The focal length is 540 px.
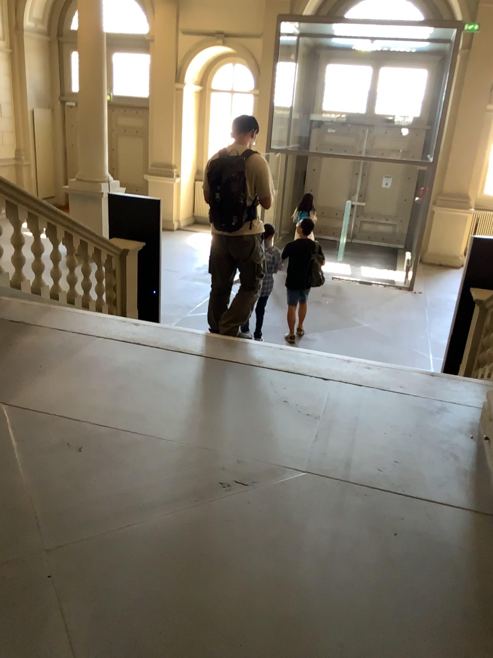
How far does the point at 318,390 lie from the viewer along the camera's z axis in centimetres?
330

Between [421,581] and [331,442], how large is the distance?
0.90 m

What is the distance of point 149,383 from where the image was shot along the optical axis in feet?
10.6

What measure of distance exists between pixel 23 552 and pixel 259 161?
2.94 m

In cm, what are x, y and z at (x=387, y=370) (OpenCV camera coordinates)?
(94, 32, 360)

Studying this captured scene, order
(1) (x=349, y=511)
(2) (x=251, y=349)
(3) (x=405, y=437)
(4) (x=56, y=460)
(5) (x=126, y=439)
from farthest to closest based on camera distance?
(2) (x=251, y=349)
(3) (x=405, y=437)
(5) (x=126, y=439)
(4) (x=56, y=460)
(1) (x=349, y=511)

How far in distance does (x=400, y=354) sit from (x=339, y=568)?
2993mm

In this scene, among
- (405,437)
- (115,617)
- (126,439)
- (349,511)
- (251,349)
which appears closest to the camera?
(115,617)

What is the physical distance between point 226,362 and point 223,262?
93 centimetres

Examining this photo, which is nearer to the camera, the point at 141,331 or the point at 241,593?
the point at 241,593

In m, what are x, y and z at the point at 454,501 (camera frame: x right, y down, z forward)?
(0.91, 0.78, 2.37)

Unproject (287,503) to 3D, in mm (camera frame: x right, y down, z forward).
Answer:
(177, 766, 2295)

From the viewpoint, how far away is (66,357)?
3461 mm

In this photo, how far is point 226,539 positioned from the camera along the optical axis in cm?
207

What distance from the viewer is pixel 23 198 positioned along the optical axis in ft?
15.3

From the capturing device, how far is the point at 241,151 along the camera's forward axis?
381 cm

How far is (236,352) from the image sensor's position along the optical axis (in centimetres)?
373

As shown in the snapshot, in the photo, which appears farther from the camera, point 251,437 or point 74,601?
point 251,437

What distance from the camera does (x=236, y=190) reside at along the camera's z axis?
12.5ft

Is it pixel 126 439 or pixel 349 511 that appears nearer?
pixel 349 511

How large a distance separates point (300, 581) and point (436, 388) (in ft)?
6.18

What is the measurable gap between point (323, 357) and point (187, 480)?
161 centimetres

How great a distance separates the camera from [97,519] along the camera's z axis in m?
2.11
